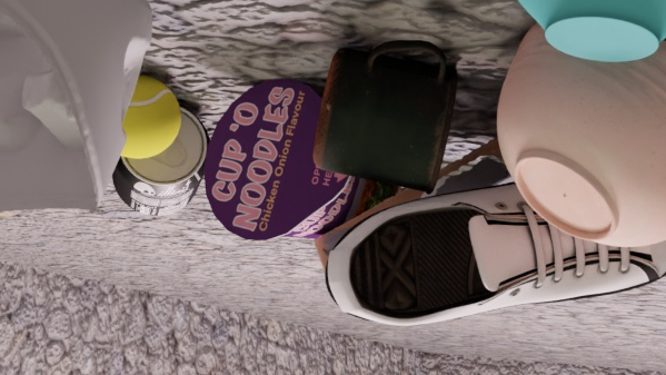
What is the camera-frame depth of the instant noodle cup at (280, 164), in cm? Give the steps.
Edge pixels: (237, 97), (327, 232)
Actual size across the line of sight ≈ 12.6 cm
Apparent size = √((327 − 237)² + (232 − 97)²) = 162 px
Focal length ≈ 1020 px
Distance = focal length × actual size / apparent size = 1020 × 12.6 / 162 = 79.3 cm
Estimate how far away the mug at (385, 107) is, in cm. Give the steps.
Edge pixels: (405, 40), (377, 181)
Actual size across the line of sight ≈ 9.4 cm
Apparent size = √((405 − 377)² + (181 − 40)²) = 144 px
Distance = focal length × actual size / apparent size = 1020 × 9.4 / 144 = 66.6 cm
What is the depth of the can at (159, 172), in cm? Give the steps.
Edge pixels: (124, 204), (207, 135)
Actual size across the line of sight ≈ 9.6 cm
Apparent size = √((207 − 124)² + (204 − 135)²) = 108 px
Distance = focal length × actual size / apparent size = 1020 × 9.6 / 108 = 90.7 cm
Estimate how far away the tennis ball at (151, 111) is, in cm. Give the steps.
Edge pixels: (155, 78), (128, 158)
Actual size across the line of sight ≈ 6.6 cm
Apparent size = √((155 − 128)² + (158 − 78)²) = 84 px
Distance = focal length × actual size / apparent size = 1020 × 6.6 / 84 = 80.1 cm
